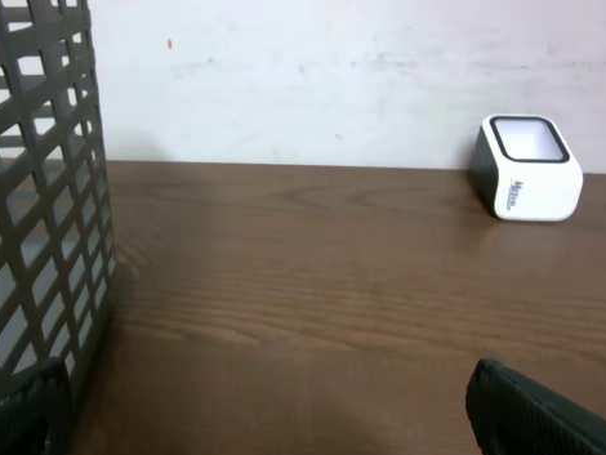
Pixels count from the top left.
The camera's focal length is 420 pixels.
Please work out how wide the scanner is.
Options: 13 centimetres | 26 centimetres
Answer:
13 centimetres
Please report the distance between the lens and the scanner.
Options: 45 centimetres | 12 centimetres | 86 centimetres | 23 centimetres
Answer:
45 centimetres
